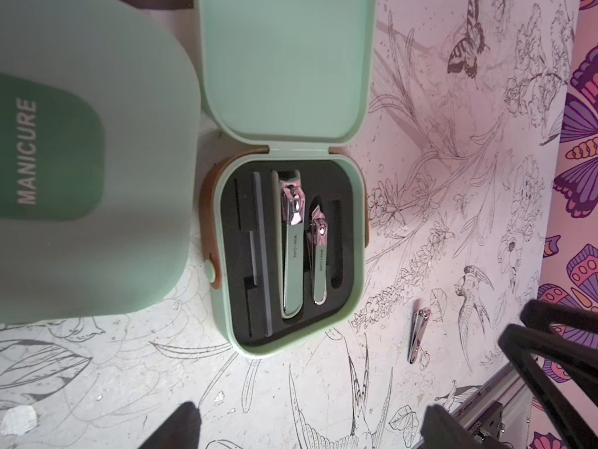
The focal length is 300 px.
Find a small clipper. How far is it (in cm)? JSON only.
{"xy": [317, 237], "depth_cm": 19.1}
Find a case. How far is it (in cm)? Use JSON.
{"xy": [285, 42], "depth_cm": 16.0}
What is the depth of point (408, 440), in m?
0.334
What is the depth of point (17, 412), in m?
0.124
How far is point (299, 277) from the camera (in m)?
0.187
